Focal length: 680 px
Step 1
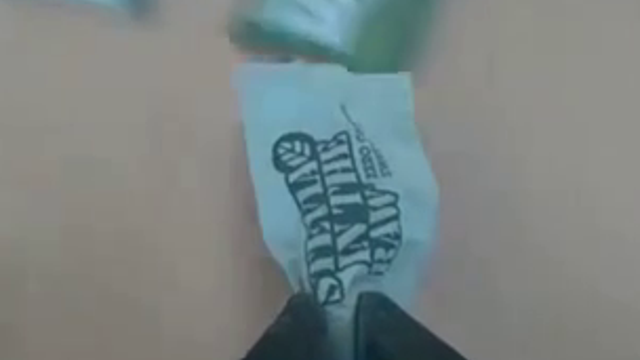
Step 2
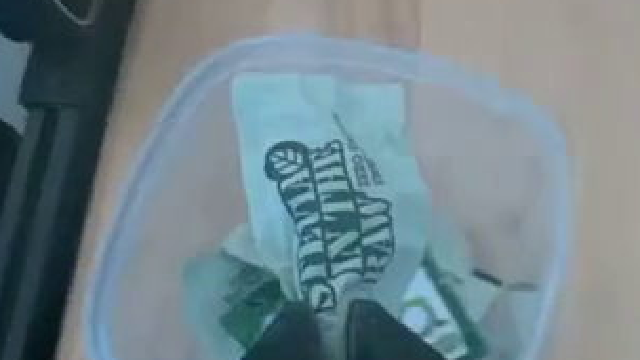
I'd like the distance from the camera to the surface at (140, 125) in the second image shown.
Estimated at 8.3 in.

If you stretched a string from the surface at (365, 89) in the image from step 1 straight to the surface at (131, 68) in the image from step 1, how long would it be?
Roughly 1.9 in in a straight line.

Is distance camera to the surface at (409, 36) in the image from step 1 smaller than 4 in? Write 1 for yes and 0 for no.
0

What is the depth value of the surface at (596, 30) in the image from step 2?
It's 7.6 in away.

